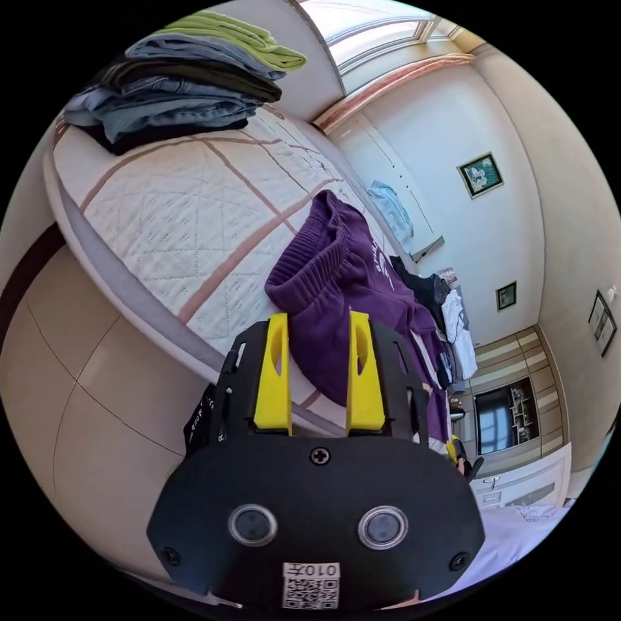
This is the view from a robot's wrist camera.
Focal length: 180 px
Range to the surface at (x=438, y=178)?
158.1 cm
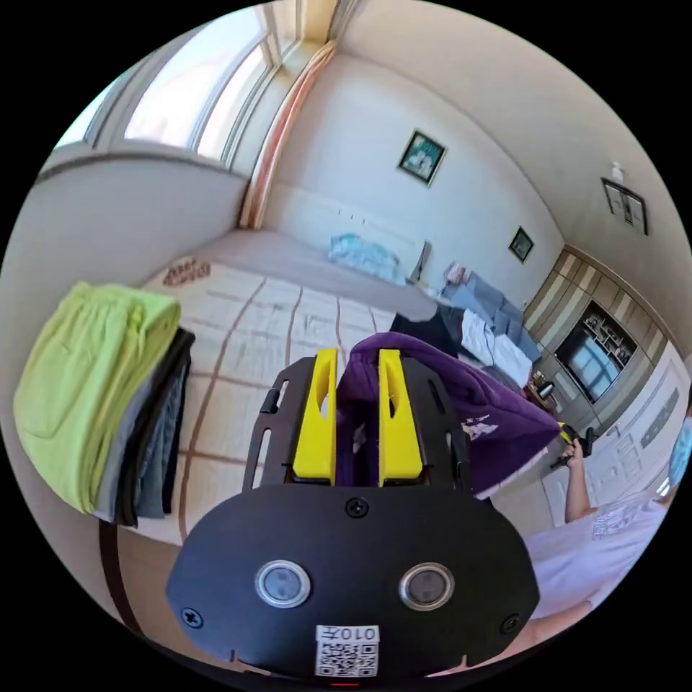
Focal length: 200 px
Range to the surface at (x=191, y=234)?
90.6 cm
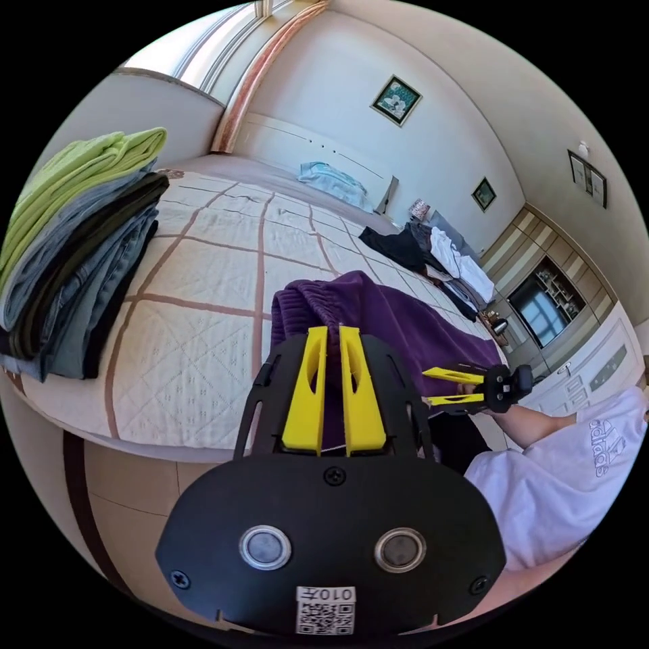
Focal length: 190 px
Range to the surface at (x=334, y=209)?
109.7 cm
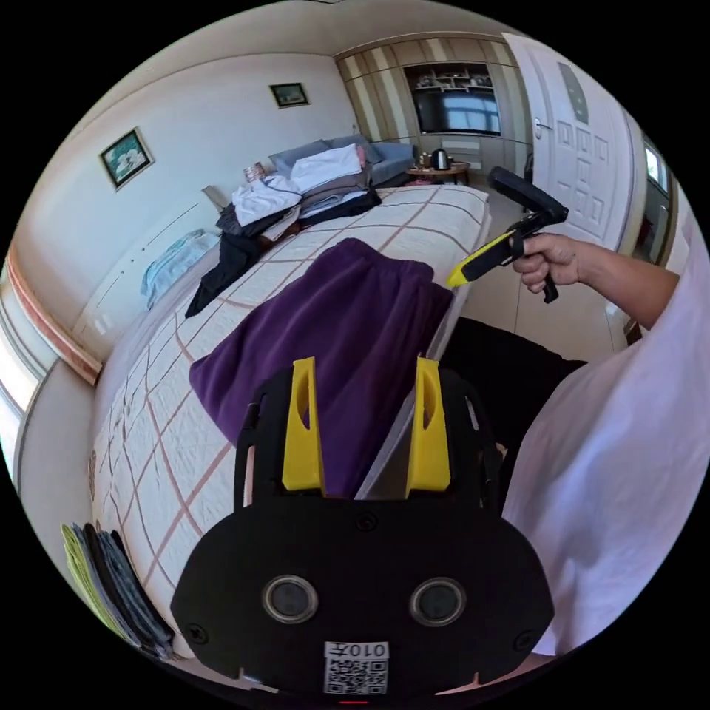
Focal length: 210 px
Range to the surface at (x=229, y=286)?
62.9 cm
